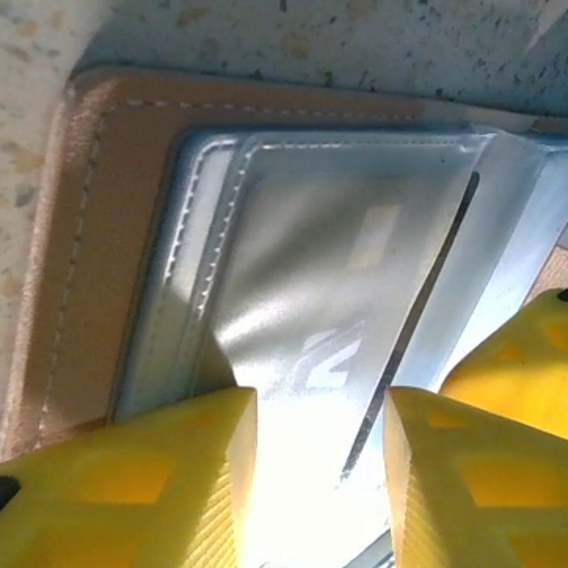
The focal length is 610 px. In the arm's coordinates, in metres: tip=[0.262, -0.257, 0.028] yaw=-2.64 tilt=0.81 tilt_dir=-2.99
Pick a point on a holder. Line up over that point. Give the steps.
Holder: at (98, 226)
Going straight down, the gripper lands at: (261, 364)
Gap right in the picture ≈ -0.017 m
Gap up in the picture ≈ 0.040 m
Picture right, in the arm's axes = (cos(yaw), sin(yaw)) = (cos(-2.64), sin(-2.64)) = (-0.877, -0.481)
Picture up, in the arm's axes = (-sin(yaw), cos(yaw)) = (0.481, -0.877)
Move = gap right × picture right + gap up × picture up = -0.017 × (-0.877, -0.481) + 0.040 × (0.481, -0.877) = (0.034, -0.027) m
Goal = tip + move = (0.262, -0.257) + (0.034, -0.027) = (0.296, -0.284) m
Length of the move = √(0.034² + (-0.027)²) = 0.043 m
Already lined up (within 0.02 m)? 0.043 ≥ 0.02, so no
